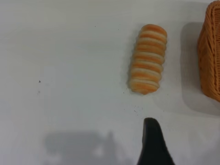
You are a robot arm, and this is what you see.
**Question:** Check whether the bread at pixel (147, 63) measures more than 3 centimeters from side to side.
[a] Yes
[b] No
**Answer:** a

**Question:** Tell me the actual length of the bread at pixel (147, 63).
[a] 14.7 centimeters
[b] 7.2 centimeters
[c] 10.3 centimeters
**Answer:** a

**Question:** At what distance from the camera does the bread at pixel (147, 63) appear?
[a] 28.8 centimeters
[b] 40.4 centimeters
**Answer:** b

